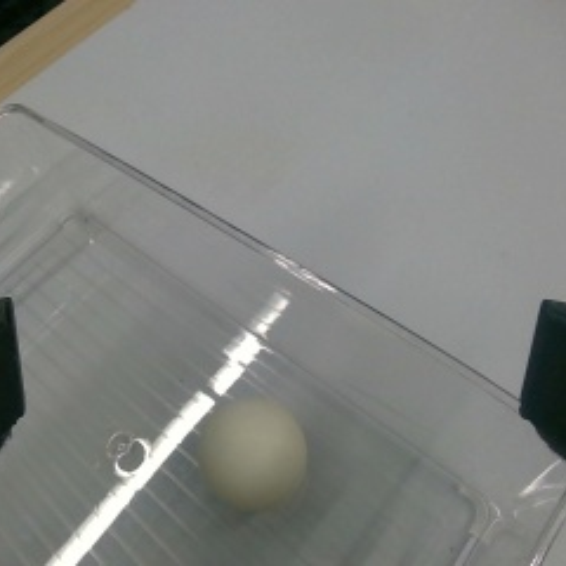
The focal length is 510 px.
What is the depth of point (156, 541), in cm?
20.1
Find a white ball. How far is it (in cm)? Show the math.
Position in the image: (253, 444)
Edge pixels: (252, 399), (252, 510)
Apparent size = 510 - 399 = 111 px
True size: about 3.8 cm
Depth = focal length * true size / apparent size = 510 * 3.8 / 111 = 17.5 cm
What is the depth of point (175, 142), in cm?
32.0
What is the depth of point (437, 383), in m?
0.217
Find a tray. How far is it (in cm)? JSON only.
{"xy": [175, 321], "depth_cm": 25.1}
